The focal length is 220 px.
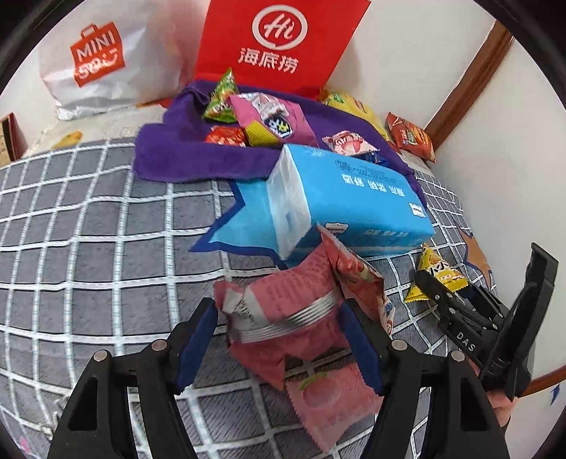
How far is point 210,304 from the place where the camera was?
0.10 metres

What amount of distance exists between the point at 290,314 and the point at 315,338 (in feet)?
0.07

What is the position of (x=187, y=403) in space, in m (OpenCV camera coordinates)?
(-0.056, 0.100, 0.088)

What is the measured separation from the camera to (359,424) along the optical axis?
10.7cm

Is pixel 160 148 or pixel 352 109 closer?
pixel 160 148

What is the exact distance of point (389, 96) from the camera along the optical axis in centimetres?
46.3

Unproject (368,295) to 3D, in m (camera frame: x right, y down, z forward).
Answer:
(0.055, 0.041, 0.128)

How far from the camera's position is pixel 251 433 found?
0.286 ft

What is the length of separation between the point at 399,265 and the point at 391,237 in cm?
6.6

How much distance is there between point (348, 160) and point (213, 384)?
8.00 inches

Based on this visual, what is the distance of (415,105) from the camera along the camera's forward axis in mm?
489

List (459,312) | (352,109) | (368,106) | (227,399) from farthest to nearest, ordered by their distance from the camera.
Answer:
(368,106) > (352,109) > (459,312) > (227,399)

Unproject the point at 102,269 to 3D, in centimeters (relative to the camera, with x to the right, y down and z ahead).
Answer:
(-13.1, 2.6, 11.7)

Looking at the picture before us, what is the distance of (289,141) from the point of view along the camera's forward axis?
0.20 m

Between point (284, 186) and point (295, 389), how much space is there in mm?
149

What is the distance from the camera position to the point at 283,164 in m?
0.18

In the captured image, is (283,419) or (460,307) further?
(460,307)

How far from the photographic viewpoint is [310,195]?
14.5 cm

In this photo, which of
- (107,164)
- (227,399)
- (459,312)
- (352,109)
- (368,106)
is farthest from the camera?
(368,106)

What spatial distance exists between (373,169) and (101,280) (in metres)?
0.25

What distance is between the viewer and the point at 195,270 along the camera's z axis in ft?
0.47

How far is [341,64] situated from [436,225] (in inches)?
15.61

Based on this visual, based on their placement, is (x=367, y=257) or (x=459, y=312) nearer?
(x=459, y=312)
